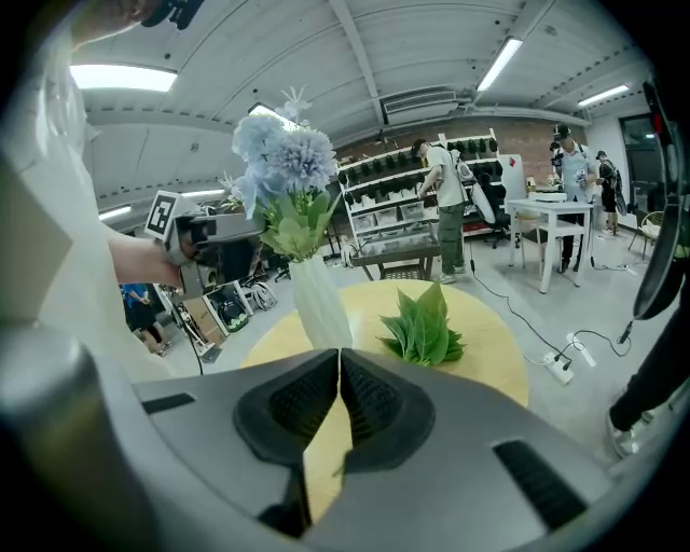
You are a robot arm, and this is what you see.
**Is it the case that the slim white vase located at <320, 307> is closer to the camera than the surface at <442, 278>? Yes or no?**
Yes.

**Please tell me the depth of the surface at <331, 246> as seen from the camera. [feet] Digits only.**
13.1

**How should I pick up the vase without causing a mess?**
Grip it gently around the body and keep it upright so it doesn't tip over.

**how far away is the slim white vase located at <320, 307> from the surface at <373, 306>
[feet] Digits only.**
0.9

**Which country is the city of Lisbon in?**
Portugal

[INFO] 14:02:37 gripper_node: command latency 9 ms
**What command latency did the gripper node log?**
9 ms

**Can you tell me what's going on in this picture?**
A gripper points toward a round table with flowers in a vase and a bunch of green leaves, while people stand around a workshop-like room behind it.

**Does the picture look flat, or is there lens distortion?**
Strong fisheye distortion, with dark corners

